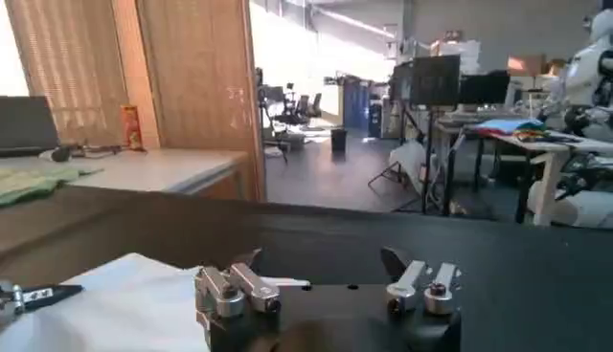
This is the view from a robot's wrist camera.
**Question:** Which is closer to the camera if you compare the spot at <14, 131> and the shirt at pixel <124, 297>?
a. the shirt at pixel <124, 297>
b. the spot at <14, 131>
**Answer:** a. the shirt at pixel <124, 297>

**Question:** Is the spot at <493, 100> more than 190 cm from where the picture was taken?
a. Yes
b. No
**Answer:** a. Yes

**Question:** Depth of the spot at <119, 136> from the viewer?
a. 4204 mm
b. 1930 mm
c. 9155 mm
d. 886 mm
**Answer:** b. 1930 mm

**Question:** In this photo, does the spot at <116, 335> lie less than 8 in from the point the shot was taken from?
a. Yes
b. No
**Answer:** b. No

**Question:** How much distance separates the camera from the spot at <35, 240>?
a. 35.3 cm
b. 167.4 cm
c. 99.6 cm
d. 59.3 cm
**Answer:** d. 59.3 cm

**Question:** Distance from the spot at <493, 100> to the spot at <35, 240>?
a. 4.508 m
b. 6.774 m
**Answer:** a. 4.508 m

